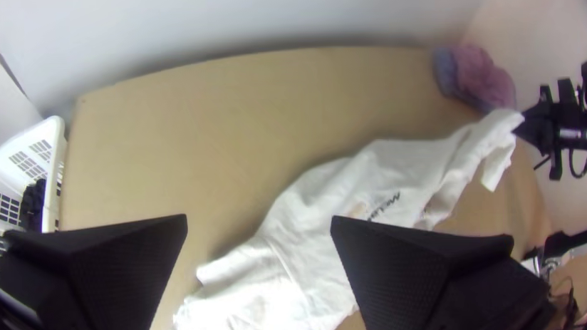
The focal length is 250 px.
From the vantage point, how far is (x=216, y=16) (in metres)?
0.552

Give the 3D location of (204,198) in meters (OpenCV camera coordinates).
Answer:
(-0.131, 0.050, 0.345)

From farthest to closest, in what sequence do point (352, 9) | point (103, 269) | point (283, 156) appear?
point (352, 9)
point (283, 156)
point (103, 269)

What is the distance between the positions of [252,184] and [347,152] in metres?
0.169

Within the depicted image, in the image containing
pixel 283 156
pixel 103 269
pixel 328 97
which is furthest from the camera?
pixel 328 97

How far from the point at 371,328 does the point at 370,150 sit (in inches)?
12.17

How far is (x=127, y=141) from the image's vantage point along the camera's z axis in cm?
36.4

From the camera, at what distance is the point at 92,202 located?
12.03 inches

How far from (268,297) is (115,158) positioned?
34.0 centimetres

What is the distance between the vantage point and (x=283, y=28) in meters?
0.651

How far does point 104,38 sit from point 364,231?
762 millimetres

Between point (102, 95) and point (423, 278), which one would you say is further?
point (102, 95)

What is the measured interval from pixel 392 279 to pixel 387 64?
597 millimetres

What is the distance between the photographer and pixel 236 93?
0.440 m

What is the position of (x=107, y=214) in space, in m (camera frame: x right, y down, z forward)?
(-0.293, 0.083, 0.304)

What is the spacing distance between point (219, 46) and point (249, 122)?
0.385m

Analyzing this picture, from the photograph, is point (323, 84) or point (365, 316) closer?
point (365, 316)

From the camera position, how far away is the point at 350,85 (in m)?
0.490

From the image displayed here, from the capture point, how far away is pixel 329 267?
26.4 cm

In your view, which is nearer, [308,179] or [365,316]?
[365,316]

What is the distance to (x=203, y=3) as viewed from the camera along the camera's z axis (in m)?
0.503

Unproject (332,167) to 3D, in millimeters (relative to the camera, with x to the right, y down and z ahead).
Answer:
(58, 3, 362)

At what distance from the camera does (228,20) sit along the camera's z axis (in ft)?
1.885
